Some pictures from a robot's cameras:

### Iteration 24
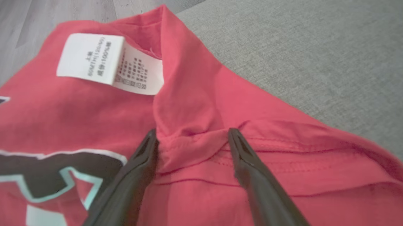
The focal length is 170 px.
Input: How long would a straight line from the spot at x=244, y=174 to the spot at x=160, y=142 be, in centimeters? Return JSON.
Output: {"answer_cm": 4.7}
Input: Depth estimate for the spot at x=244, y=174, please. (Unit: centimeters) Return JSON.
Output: {"answer_cm": 7.9}
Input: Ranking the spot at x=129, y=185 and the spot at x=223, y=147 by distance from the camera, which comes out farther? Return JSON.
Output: {"answer": "spot at x=223, y=147"}
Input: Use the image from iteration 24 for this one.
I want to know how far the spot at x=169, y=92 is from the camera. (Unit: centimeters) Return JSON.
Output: {"answer_cm": 9.8}
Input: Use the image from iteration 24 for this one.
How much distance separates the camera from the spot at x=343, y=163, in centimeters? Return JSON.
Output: {"answer_cm": 8.9}

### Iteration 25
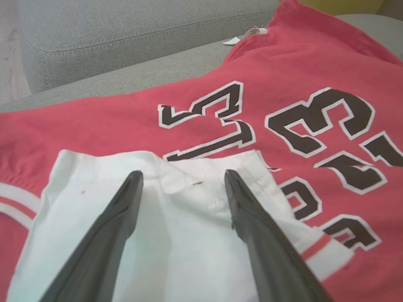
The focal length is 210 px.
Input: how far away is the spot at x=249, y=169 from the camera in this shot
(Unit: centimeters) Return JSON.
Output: {"answer_cm": 11.6}
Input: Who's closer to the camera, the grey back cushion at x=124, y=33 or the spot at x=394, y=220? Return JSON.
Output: {"answer": "spot at x=394, y=220"}
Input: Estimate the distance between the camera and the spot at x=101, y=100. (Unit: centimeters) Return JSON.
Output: {"answer_cm": 13.4}

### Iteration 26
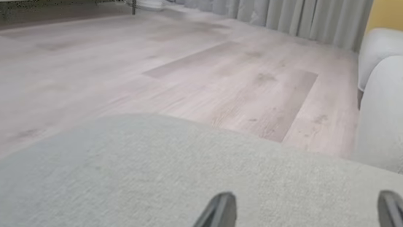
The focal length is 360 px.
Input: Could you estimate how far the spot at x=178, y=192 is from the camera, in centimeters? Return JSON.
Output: {"answer_cm": 29.8}
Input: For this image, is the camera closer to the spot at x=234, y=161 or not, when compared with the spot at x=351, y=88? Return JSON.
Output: {"answer": true}
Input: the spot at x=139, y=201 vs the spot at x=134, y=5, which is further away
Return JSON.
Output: {"answer": "spot at x=134, y=5"}

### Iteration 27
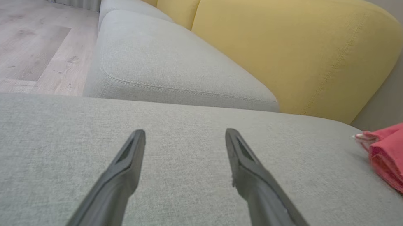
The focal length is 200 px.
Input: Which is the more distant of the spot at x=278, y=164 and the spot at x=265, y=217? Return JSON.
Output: {"answer": "spot at x=278, y=164"}
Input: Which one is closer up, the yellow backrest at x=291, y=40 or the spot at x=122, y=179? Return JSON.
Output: {"answer": "spot at x=122, y=179"}
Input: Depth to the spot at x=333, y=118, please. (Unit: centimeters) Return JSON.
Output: {"answer_cm": 72.0}

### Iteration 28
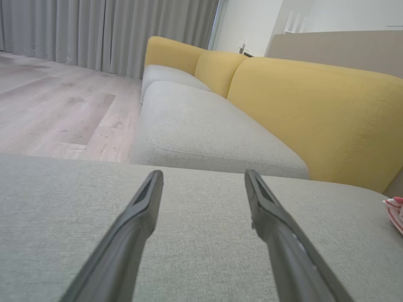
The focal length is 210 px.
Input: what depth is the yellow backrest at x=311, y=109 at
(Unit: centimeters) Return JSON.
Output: {"answer_cm": 79.6}
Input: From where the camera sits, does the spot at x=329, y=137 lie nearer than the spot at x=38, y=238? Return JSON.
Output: {"answer": false}
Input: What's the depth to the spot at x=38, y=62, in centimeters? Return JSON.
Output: {"answer_cm": 262.7}
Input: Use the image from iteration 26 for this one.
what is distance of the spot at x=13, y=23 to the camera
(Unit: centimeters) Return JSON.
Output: {"answer_cm": 223.8}
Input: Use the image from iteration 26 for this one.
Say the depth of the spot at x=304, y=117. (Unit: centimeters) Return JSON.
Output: {"answer_cm": 153.4}
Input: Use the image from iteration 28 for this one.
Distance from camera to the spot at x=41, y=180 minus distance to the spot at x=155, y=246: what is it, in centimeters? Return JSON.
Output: {"answer_cm": 5.8}
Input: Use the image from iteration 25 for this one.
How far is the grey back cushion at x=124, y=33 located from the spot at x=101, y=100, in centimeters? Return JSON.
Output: {"answer_cm": 25.8}
